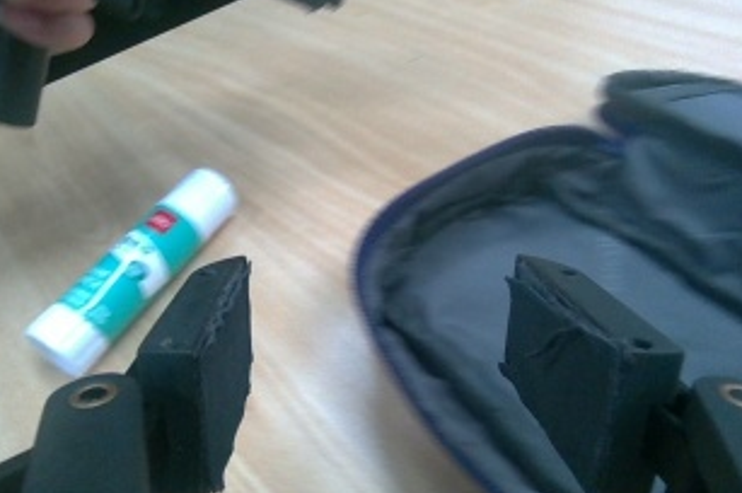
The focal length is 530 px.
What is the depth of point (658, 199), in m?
0.194
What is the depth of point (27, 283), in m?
0.230
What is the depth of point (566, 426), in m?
0.081
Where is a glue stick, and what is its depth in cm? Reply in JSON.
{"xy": [85, 320], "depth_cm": 18.5}
